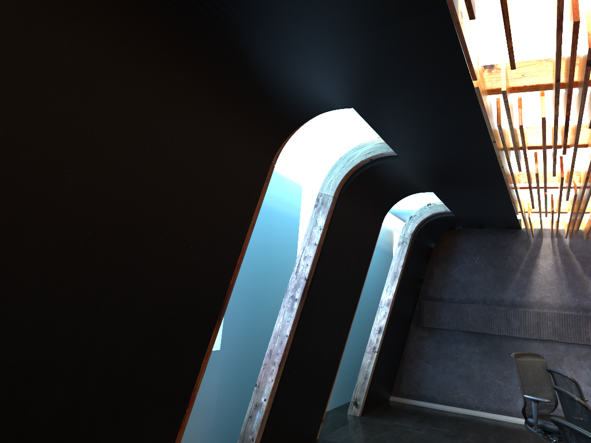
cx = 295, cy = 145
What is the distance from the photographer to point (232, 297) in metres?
5.51

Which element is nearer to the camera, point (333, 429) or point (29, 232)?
point (29, 232)

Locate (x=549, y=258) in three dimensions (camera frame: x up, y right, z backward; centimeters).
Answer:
(-190, 426, -849)

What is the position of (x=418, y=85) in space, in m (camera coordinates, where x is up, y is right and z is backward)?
(0.39, 0.79, -3.26)

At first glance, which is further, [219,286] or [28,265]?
[219,286]

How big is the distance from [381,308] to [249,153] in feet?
16.9

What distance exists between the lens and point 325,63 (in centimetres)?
307

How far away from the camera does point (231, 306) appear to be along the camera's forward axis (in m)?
5.47

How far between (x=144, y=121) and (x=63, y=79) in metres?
0.54

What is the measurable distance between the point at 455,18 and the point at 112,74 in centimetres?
164

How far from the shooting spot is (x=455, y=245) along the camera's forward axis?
9.19 metres

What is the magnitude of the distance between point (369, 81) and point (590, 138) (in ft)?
6.67

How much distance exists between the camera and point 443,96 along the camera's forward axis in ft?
11.1

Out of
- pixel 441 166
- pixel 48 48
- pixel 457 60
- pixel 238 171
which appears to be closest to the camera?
pixel 48 48

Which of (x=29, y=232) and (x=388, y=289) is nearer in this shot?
(x=29, y=232)

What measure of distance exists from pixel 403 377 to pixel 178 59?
8096 millimetres

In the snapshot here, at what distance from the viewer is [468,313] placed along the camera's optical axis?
28.7ft

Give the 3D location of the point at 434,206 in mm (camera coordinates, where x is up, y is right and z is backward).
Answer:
(-949, 2173, -7926)

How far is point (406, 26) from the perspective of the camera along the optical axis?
2.58 m

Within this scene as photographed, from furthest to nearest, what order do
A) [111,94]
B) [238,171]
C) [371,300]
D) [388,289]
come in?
1. [371,300]
2. [388,289]
3. [238,171]
4. [111,94]

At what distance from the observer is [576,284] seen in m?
8.22

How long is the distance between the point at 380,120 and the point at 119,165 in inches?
81.9

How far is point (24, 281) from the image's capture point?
2316mm
